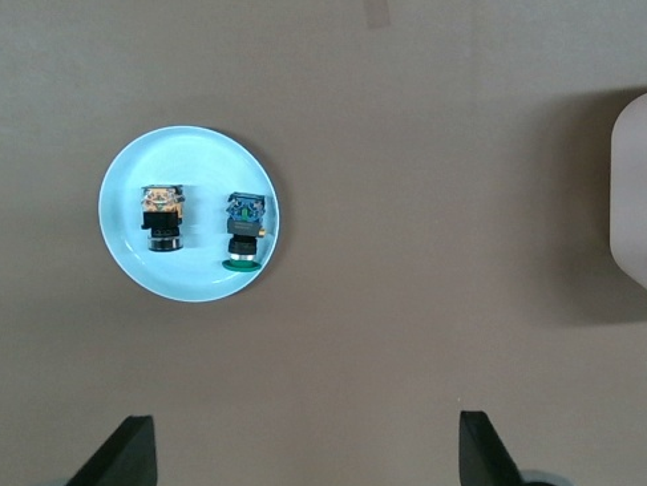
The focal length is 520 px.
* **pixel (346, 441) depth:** 613 mm.
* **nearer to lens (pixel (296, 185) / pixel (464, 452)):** Pixel (464, 452).
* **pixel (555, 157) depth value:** 520 mm.
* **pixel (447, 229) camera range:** 543 mm.
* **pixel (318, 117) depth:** 517 mm.
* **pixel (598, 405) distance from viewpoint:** 590 mm.
